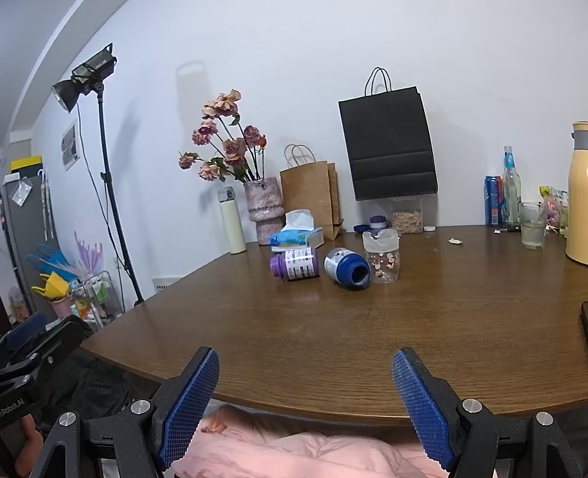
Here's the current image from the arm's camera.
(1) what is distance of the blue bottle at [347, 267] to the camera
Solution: approx. 480 mm
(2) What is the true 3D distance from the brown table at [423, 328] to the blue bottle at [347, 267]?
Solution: approx. 184 mm
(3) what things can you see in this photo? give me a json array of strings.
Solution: ["brown table", "vase with flowers", "brown paper bag", "black paper bag", "tissue box", "purple and white bottle", "blue and white bottle", "clear patterned cup", "drinking glass", "glass bottle", "blue can", "yellow jug", "lamp on a stand", "pink cloth", "gripper fingers"]
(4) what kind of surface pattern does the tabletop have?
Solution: dark brown wood grain
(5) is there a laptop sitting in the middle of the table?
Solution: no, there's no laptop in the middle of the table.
